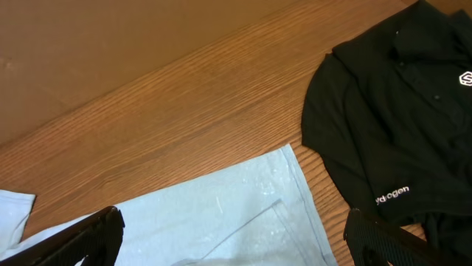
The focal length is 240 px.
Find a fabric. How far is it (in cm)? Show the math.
Position in the image: (234, 217)
Endpoints: (116, 205), (314, 205)
Size in the image = 314 - 116 = 198 px
Physical size ≈ 29.2 cm
Depth = focal length × physical size / size in the image = 240 × 29.2 / 198 = 35.4 cm
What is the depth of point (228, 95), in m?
0.426
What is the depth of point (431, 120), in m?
0.355
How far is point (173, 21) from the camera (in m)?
0.409
